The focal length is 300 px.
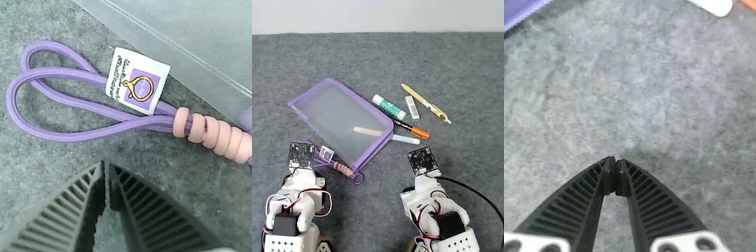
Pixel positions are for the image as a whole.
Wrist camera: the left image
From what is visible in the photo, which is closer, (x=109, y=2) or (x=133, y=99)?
(x=133, y=99)

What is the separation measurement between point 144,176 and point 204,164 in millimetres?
31

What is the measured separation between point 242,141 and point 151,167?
0.046m

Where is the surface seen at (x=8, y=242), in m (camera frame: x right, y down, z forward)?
(-0.033, 0.033, 0.084)

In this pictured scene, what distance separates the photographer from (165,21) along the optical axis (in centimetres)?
17.3

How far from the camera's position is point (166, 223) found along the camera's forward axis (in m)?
0.092

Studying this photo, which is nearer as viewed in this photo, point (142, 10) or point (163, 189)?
point (163, 189)

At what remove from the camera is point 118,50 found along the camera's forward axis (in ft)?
0.500

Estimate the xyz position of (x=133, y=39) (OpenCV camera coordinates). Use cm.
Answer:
(0.4, -5.0, 17.1)

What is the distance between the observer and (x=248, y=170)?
0.152m

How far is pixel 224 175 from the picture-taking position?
0.152 m

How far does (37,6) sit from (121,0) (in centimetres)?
5.0

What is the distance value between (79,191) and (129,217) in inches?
0.87

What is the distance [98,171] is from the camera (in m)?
0.122

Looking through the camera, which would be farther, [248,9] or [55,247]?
[248,9]

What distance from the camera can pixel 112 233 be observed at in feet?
0.479

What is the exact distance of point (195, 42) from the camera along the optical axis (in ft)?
0.557
